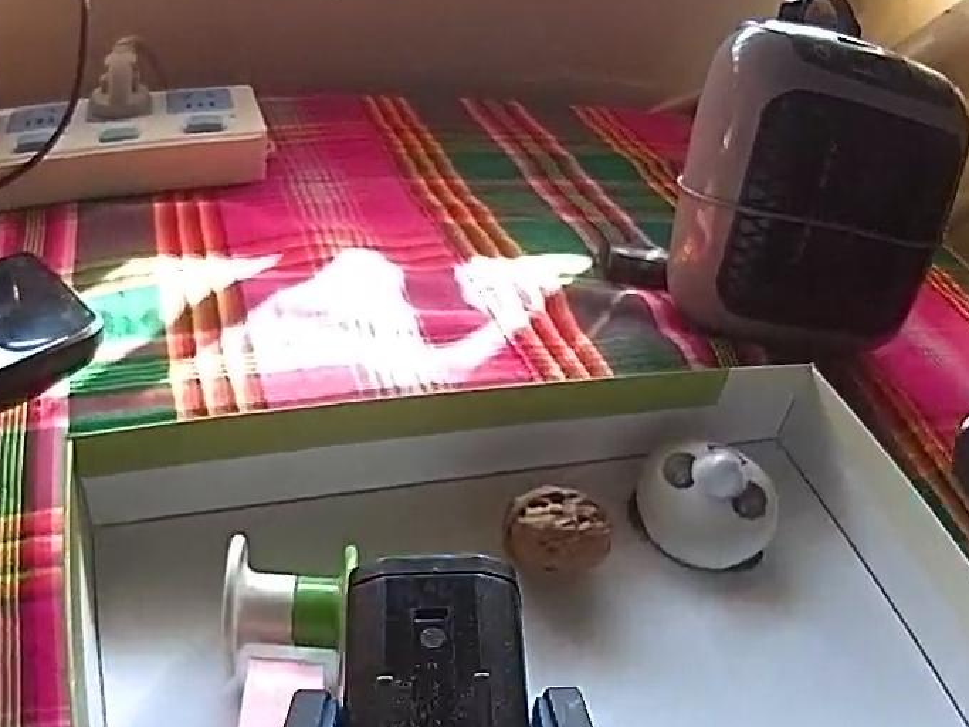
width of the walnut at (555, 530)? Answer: approx. 2.9 centimetres
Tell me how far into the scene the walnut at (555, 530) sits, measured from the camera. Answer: approx. 22.6 centimetres
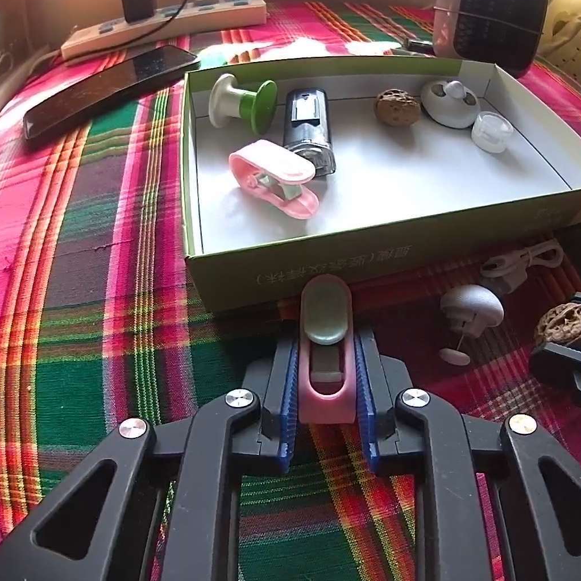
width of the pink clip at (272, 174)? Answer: approx. 2.5 centimetres
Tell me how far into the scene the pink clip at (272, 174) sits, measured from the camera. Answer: approx. 14.4 centimetres
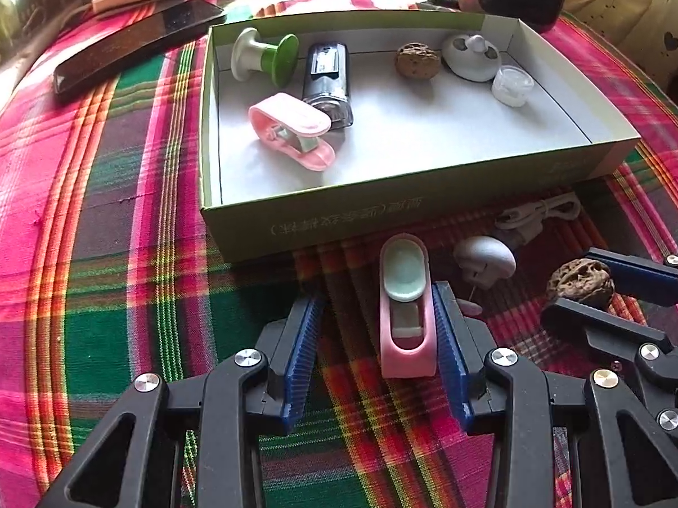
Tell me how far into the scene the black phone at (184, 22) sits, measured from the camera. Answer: approx. 22.9 centimetres
